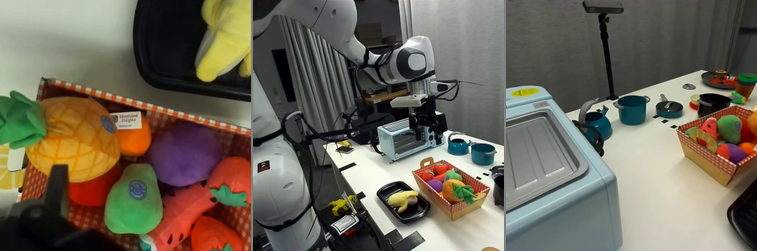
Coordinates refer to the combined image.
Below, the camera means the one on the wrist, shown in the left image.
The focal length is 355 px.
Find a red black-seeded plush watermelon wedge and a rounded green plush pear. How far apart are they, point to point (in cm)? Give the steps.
Red black-seeded plush watermelon wedge: pixel (182, 213), depth ≈ 41.0 cm
Rounded green plush pear: pixel (134, 199), depth ≈ 36.9 cm
Difference across the image ≈ 6.5 cm
Depth difference = 41.0 − 36.9 = 4.1 cm
Total distance = √(difference across the image² + depth difference²) = √(6.5² + 4.1²) = 7.7 cm
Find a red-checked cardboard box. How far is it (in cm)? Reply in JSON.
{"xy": [32, 183], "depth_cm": 41.4}
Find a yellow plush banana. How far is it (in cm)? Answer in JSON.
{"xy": [248, 11], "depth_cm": 36.1}
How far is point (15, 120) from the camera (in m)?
0.306
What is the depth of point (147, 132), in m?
0.415
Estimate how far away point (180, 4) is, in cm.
42.1
